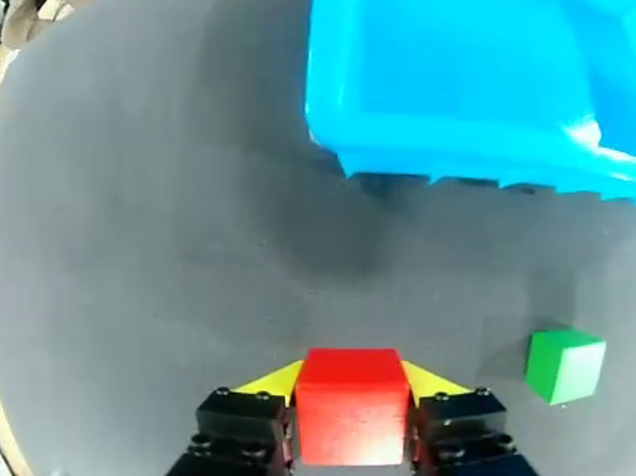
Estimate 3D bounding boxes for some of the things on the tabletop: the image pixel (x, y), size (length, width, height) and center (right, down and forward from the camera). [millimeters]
- green cube: [565, 366]; [35, 32, 29]; [116, 60, 109] mm

